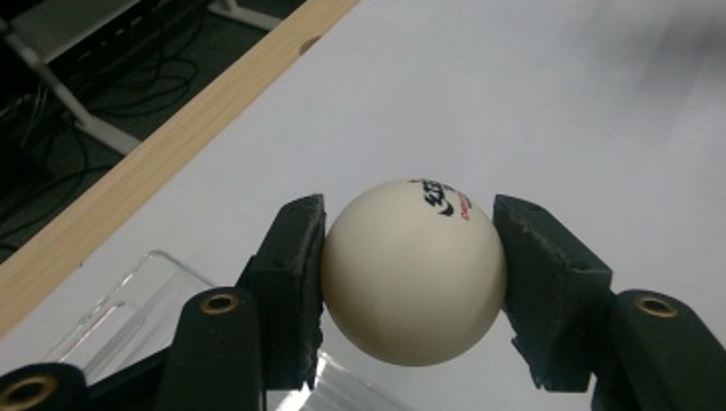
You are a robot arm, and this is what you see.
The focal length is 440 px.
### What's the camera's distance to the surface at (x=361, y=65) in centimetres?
47.7

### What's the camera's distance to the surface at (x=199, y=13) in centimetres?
194.9

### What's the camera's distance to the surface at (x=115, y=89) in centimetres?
172.5

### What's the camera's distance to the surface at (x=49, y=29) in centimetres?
140.8

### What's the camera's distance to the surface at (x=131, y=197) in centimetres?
43.1

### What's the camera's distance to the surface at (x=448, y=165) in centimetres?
38.1

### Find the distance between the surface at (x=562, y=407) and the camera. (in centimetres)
26.2

